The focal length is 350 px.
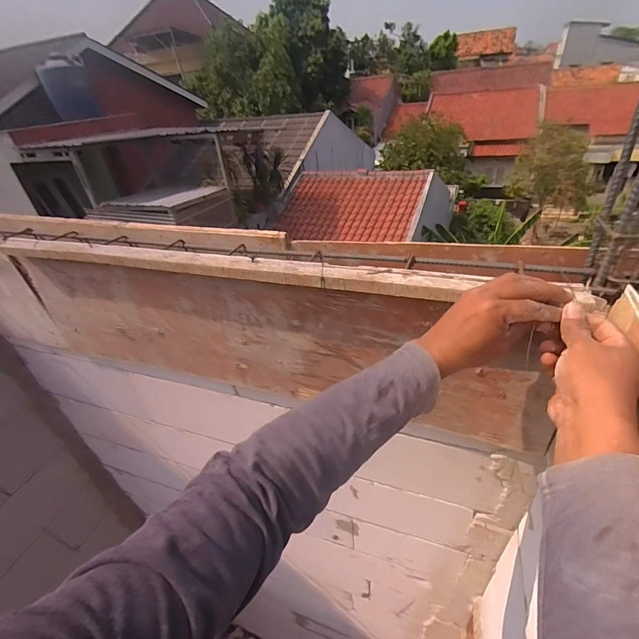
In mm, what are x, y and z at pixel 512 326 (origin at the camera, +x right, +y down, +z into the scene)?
(207, 9, 368)

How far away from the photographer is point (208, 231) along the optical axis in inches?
27.69

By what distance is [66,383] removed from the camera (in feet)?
3.732

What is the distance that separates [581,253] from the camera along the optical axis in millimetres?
498

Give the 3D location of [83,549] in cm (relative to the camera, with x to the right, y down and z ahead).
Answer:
(-92.4, 90.8, 136.8)

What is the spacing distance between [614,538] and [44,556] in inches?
68.50

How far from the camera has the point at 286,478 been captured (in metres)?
0.320

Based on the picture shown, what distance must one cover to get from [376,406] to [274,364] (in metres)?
0.356

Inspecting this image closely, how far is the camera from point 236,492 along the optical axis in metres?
0.288

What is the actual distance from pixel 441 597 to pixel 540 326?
1.040m

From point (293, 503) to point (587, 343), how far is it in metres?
0.314

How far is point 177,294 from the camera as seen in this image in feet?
2.263

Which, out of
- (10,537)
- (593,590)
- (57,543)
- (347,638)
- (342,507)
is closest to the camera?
(593,590)

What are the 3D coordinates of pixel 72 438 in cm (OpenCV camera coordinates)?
(-89.8, 43.9, 129.8)

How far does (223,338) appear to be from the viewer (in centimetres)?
71.2

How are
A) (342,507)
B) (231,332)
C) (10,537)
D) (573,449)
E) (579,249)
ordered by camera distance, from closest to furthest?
(573,449)
(579,249)
(231,332)
(342,507)
(10,537)

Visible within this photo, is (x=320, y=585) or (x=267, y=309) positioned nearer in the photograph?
(x=267, y=309)

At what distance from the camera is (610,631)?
0.197 m

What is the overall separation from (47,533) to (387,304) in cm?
150.7

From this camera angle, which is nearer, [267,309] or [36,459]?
[267,309]

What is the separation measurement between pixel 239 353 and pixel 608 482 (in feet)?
1.996

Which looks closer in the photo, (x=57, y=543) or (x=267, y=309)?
(x=267, y=309)

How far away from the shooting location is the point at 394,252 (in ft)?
1.960
